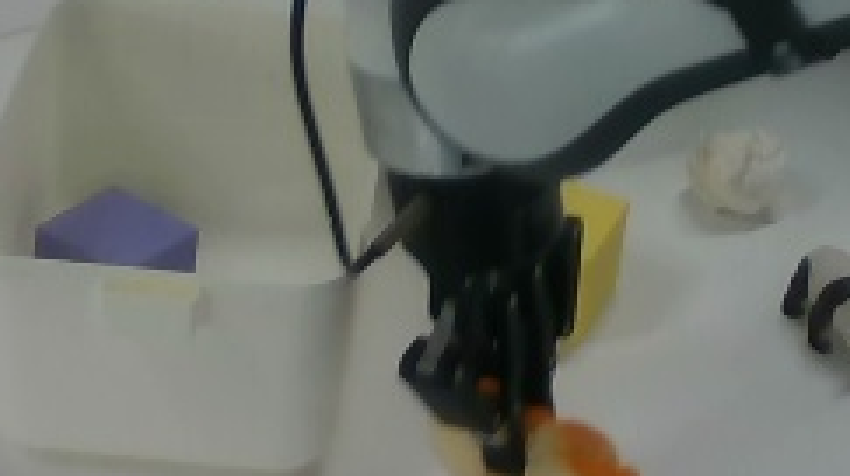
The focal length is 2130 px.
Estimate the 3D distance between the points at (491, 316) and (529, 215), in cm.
5.8
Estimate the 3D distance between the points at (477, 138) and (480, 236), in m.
0.167
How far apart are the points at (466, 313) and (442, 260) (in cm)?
2.7
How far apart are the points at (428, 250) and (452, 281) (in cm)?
1.7
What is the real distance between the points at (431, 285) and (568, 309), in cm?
10.1
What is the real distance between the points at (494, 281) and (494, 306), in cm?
1.1
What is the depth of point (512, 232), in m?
0.901
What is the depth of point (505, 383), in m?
0.949
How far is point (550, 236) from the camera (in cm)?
91.7
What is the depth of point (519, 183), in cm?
89.4
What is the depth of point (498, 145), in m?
0.736
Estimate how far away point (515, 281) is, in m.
0.950
